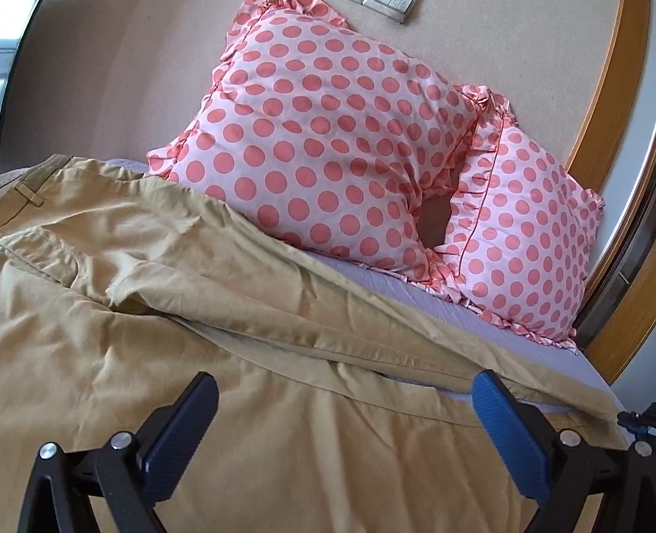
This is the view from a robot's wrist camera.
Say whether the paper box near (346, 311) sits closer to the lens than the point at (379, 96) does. No paper box in view.
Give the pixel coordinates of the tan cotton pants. (257, 442)
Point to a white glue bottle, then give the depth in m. Not in view.
